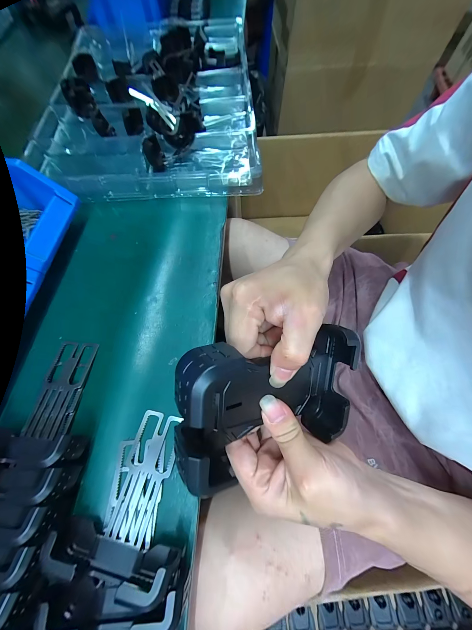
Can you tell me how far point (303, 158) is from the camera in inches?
29.24

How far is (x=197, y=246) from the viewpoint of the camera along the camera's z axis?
311mm

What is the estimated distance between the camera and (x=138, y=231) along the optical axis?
0.321 metres

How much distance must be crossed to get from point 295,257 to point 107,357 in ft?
0.724

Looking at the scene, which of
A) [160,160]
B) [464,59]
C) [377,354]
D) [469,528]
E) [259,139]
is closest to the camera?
[469,528]

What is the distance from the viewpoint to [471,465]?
8.18 inches

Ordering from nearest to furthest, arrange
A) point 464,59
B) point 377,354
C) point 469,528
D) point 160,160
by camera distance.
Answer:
point 469,528 → point 377,354 → point 160,160 → point 464,59

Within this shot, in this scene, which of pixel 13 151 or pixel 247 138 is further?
pixel 13 151

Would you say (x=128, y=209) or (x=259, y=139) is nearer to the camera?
(x=128, y=209)

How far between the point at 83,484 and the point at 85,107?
0.607 meters

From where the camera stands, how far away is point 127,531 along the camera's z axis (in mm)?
186

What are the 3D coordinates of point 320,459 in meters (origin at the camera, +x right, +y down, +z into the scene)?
(0.055, 0.095, 0.147)

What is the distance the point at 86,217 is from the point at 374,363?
0.471m

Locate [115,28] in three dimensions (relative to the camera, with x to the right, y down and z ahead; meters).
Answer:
(-0.277, -0.660, 0.517)

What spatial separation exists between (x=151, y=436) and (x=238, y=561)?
0.445 feet

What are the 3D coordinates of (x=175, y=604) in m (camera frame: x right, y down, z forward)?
(-0.041, 0.195, 0.151)

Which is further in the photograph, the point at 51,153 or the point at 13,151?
the point at 13,151

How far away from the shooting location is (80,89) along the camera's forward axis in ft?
1.373

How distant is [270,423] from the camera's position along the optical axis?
0.533 feet

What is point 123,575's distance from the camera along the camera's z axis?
6.60 inches

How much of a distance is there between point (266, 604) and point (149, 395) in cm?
21.0

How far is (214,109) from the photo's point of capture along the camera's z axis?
16.18 inches

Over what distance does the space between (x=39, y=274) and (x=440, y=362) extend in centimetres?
46.9
